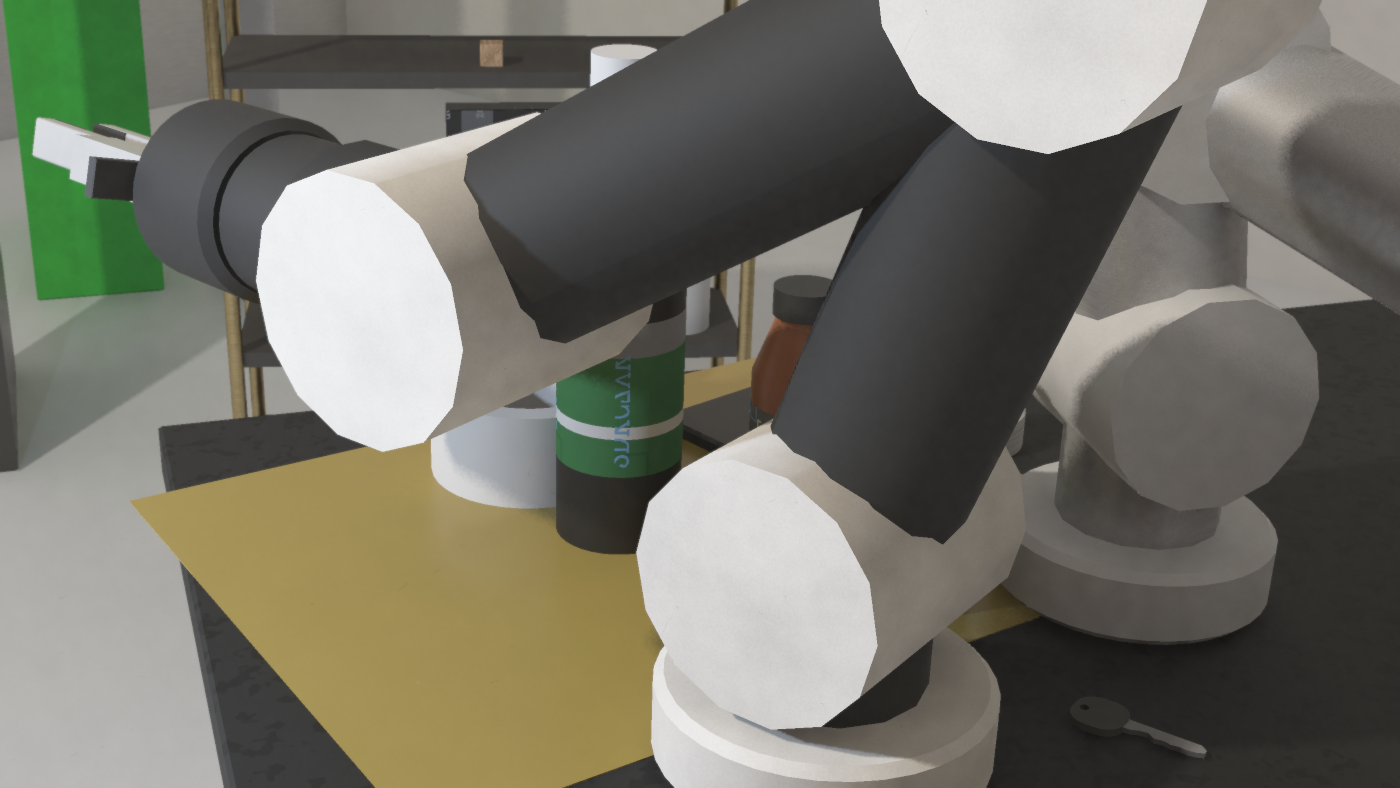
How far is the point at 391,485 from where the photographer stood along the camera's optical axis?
911 millimetres

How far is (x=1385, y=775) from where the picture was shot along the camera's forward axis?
27.72 inches

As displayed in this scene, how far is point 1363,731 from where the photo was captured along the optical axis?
732 mm

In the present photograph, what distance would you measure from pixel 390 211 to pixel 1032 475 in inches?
14.99

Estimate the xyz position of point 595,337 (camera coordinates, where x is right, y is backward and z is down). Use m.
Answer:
(-0.039, -0.673, -0.021)

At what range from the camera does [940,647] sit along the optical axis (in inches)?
28.09

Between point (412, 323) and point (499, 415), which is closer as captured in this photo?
point (412, 323)

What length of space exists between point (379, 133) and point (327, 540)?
344.7cm

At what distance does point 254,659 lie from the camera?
75.6 centimetres

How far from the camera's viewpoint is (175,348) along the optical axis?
292.2 centimetres

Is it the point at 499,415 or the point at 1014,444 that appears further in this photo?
the point at 1014,444

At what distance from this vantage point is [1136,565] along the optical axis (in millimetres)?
782

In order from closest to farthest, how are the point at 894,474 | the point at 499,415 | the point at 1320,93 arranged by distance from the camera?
the point at 894,474, the point at 1320,93, the point at 499,415

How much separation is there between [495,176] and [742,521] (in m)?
0.145

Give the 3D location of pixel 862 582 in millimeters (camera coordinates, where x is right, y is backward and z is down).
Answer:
(54, -600, 62)

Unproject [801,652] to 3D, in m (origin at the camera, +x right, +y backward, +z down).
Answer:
(0.035, -0.625, 0.089)

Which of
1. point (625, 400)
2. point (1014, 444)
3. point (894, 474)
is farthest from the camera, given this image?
point (1014, 444)

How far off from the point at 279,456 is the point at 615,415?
21.6cm

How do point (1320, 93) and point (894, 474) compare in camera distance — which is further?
point (1320, 93)

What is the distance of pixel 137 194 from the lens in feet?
2.494

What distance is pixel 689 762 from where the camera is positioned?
0.661 m

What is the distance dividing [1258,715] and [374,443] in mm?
375

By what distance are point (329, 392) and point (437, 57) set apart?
1402 millimetres
